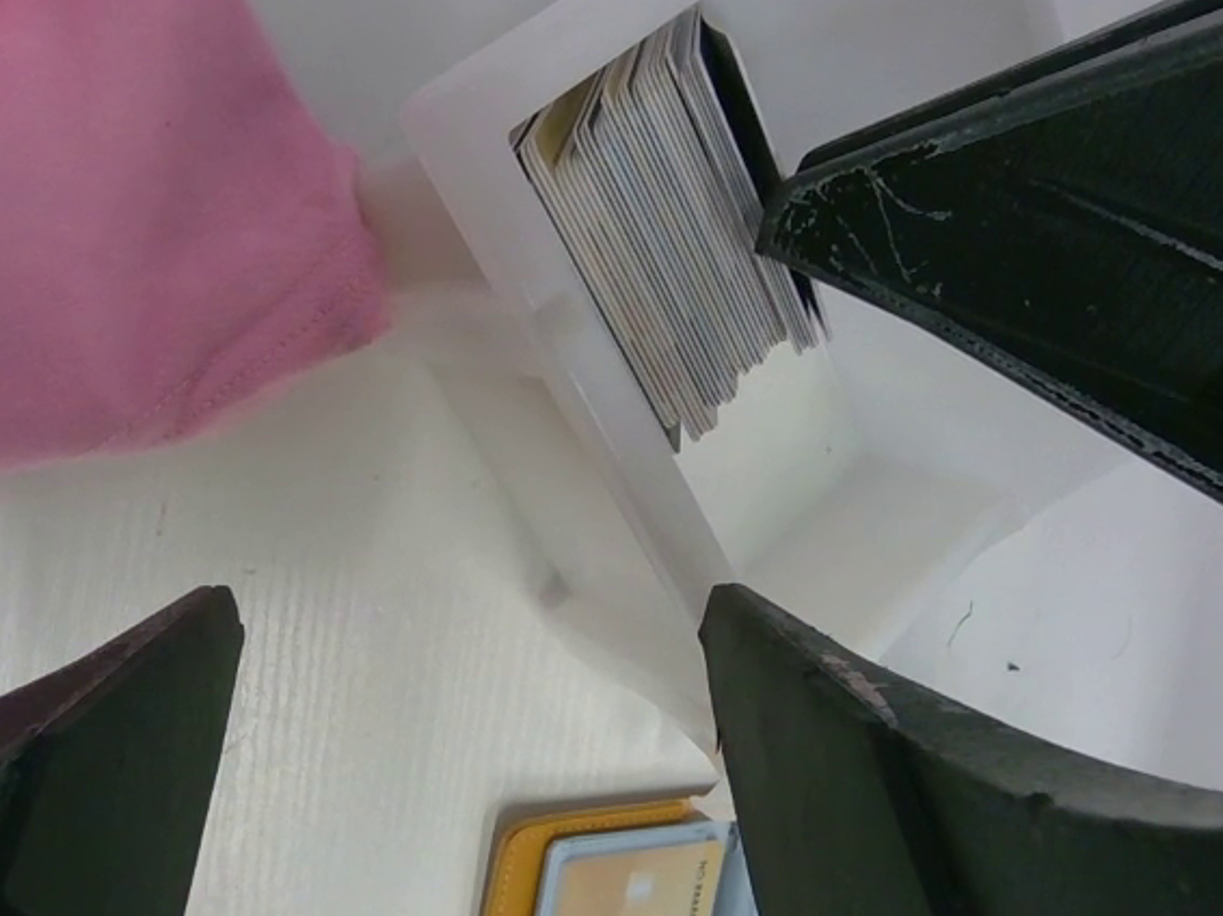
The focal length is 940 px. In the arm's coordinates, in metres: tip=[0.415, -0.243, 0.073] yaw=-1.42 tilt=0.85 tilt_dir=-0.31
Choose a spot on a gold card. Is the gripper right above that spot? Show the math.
Gold card: at (636, 897)
Where the gripper would land: (343, 538)
Error right in the image ~ 0.077 m
Error up in the image ~ -0.105 m
Image right, in the arm's axes = (cos(yaw), sin(yaw)) = (cos(-1.42), sin(-1.42)) = (0.150, -0.989)
Image up, in the arm's axes = (-sin(yaw), cos(yaw)) = (0.989, 0.150)
Move = error right * image right + error up * image up = 0.077 * (0.150, -0.989) + (-0.105) * (0.989, 0.150) = (-0.092, -0.092) m
New position = tip + move = (0.415, -0.243) + (-0.092, -0.092) = (0.323, -0.335) m
Distance to move = sqrt((-0.092)**2 + (-0.092)**2) = 0.130 m
Lined up (within 0.02 m)? 0.130 >= 0.02, so no
